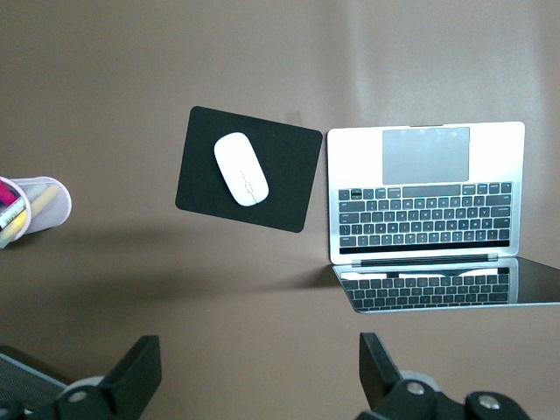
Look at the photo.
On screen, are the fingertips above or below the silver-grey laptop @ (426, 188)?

Below.

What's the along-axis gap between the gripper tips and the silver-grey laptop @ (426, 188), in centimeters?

36.8 cm.

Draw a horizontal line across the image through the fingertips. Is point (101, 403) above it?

No.

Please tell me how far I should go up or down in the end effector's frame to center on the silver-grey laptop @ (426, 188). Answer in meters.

0.070 m up.

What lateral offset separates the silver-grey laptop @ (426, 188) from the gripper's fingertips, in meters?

0.233 m right.

